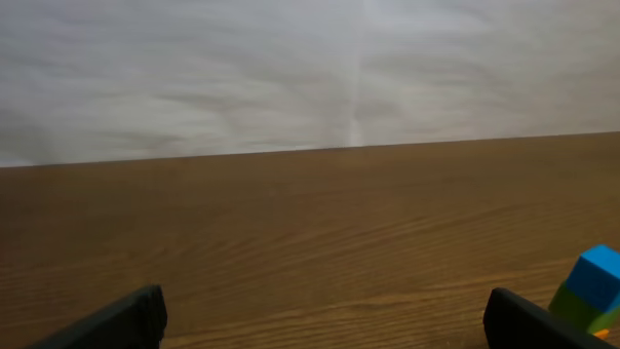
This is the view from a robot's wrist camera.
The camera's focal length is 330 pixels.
For the fingertips to be even with the blue cube at (x=606, y=276), the arm must advance 10.0 cm.
The range from the camera to the green cube at (x=569, y=307) is 23.1 cm.
